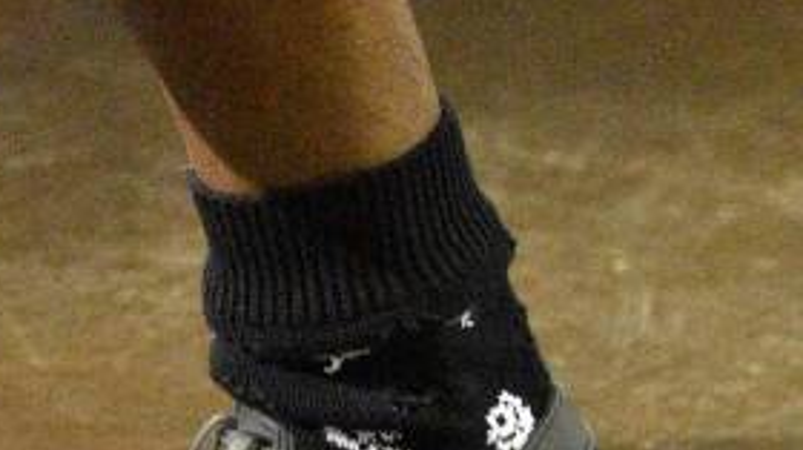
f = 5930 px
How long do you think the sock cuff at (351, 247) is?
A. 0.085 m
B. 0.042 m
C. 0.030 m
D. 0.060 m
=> A
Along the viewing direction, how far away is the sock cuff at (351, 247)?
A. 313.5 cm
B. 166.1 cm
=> B
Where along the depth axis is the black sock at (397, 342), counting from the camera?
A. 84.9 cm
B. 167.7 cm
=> B
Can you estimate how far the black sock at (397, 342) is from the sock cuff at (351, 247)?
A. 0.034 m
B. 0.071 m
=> A
